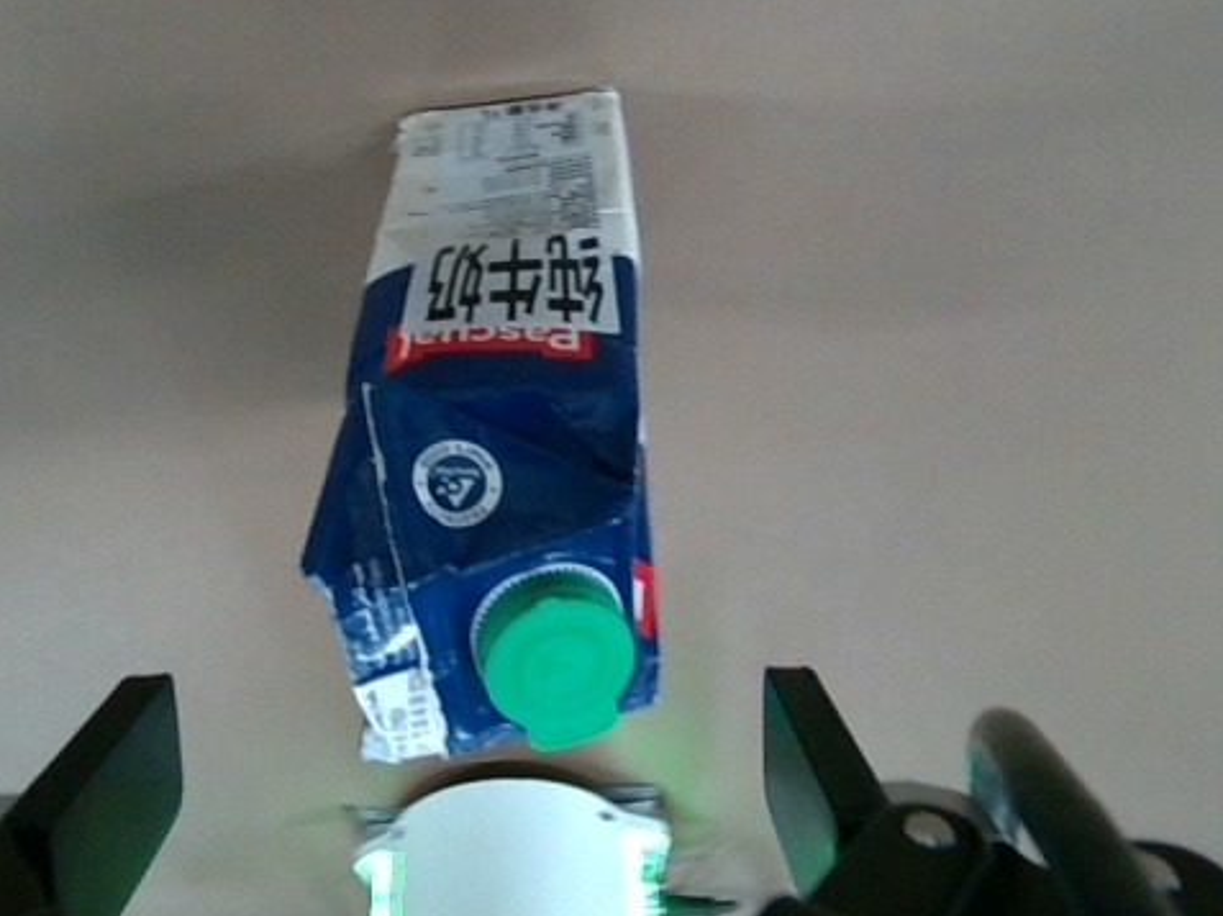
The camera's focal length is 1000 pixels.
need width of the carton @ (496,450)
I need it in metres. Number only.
0.062
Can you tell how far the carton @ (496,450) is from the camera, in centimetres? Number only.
20.1
